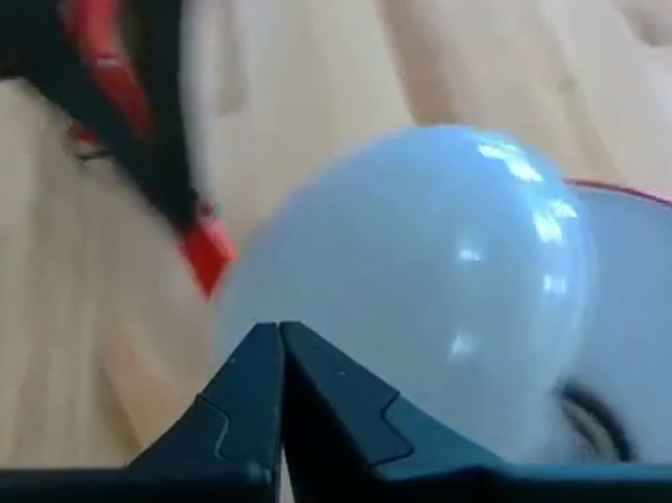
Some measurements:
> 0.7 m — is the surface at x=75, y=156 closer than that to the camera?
Yes.
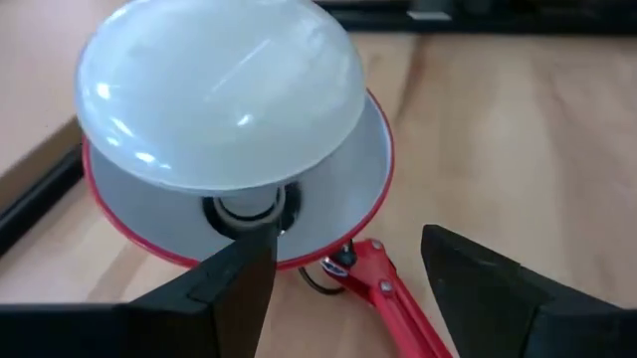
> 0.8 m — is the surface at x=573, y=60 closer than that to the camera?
Yes.
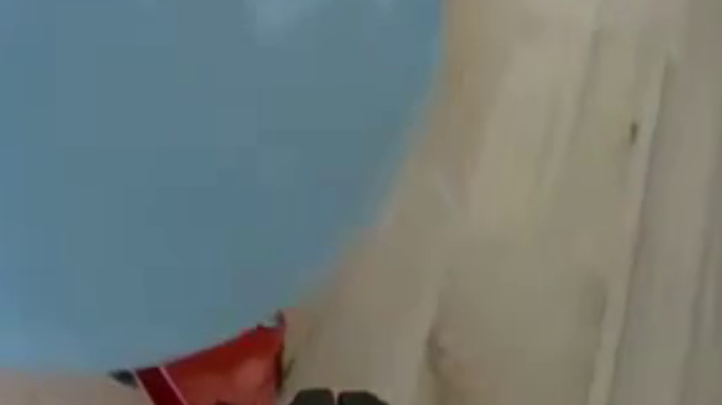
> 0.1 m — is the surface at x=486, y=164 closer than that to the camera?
No.
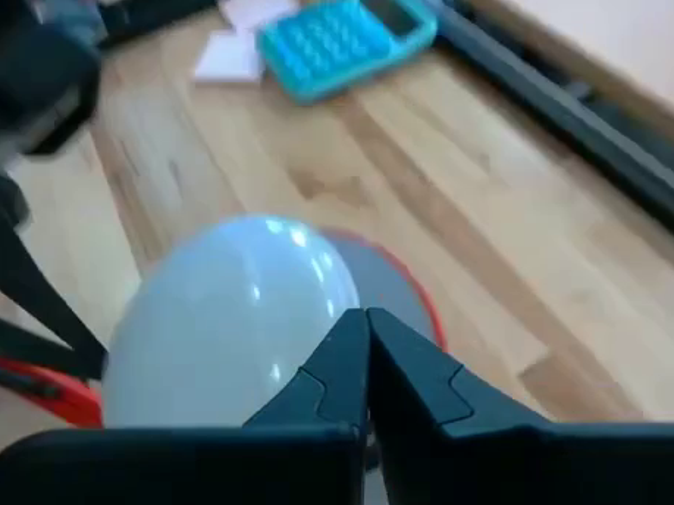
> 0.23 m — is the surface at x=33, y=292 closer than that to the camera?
Yes.
